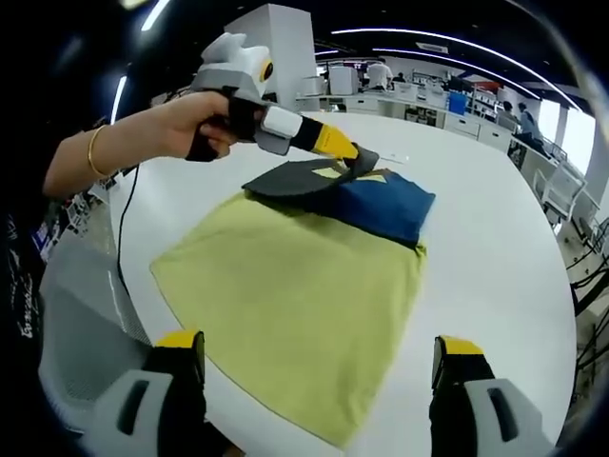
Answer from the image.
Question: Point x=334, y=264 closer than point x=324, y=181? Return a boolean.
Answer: true

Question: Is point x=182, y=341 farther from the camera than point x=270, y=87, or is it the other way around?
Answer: point x=270, y=87

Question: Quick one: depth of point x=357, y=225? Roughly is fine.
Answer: 273 mm

